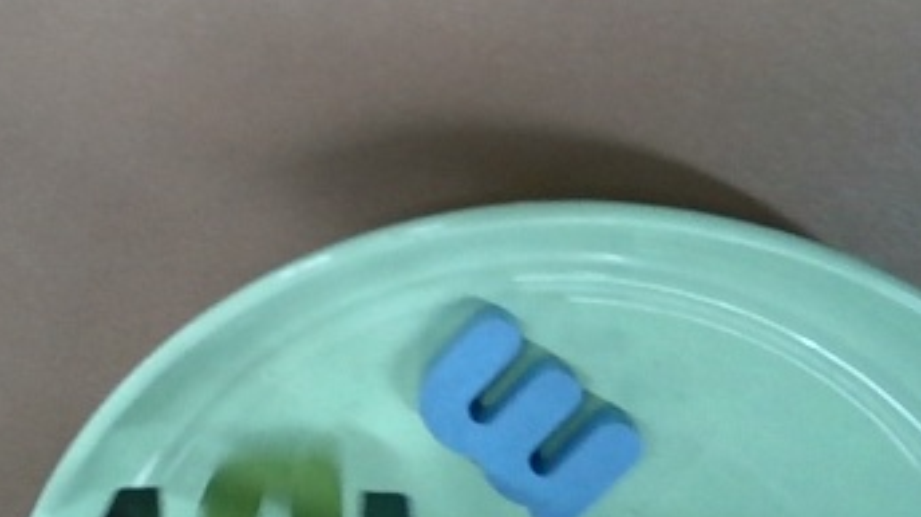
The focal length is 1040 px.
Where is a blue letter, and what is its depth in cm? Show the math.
Pixel: (528, 413)
Edges: (443, 351), (603, 489)
Span in the image = √((603 - 443)² + (489 - 351)²) = 211 px
Real span ≈ 3.7 cm
Distance = focal length · real span / span in the image = 1040 · 3.7 / 211 = 18.2 cm
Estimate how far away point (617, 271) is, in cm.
17.3
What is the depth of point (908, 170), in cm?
17.5
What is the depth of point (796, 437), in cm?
18.0
